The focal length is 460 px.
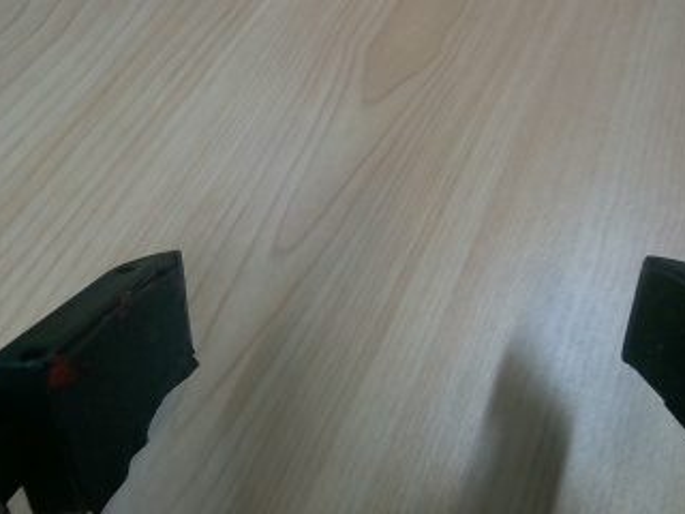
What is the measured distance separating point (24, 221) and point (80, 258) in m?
0.021

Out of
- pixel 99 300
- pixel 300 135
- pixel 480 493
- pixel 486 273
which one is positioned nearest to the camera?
pixel 99 300

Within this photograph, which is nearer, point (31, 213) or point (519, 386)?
point (519, 386)

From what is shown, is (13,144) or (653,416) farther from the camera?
(13,144)

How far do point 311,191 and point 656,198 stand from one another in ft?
0.333

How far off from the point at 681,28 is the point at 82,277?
0.214 m

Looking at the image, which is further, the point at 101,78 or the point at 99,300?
the point at 101,78

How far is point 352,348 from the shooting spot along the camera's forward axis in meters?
0.115

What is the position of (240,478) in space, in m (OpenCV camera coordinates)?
(-0.022, 0.049, 0.103)

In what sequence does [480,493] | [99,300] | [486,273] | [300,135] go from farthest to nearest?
[300,135]
[486,273]
[480,493]
[99,300]

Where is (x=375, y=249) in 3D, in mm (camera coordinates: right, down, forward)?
(9, -2, 126)

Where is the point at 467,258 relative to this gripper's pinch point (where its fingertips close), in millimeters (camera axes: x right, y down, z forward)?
(19, -6, 13)

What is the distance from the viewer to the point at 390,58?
0.156 m

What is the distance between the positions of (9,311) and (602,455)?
0.149 metres

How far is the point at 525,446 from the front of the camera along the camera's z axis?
0.344ft

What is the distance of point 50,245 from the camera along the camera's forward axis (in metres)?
0.129

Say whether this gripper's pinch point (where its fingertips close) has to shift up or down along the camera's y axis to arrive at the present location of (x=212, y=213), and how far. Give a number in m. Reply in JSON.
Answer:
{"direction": "up", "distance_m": 0.019}

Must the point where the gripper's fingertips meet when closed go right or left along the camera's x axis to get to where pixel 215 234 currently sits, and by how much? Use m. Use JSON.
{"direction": "left", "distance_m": 0.050}

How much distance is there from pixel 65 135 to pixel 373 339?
0.370ft

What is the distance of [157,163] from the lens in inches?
5.49

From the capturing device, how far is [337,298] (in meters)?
0.121

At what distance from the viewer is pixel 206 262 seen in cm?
12.6

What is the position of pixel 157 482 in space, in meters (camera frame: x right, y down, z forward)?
(-0.041, 0.050, 0.103)

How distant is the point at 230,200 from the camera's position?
0.134 meters

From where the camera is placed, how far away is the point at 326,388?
0.365 ft

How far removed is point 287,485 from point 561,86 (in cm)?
14.5

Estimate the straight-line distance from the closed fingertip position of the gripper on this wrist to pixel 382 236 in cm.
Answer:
2.1
